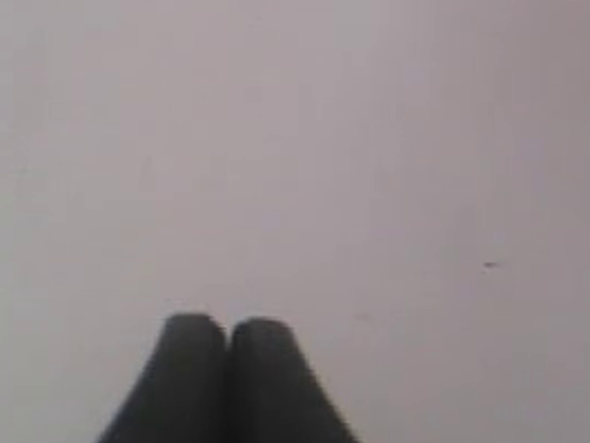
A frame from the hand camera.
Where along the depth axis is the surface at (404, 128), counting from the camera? 354 millimetres
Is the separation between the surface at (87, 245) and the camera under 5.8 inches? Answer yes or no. no
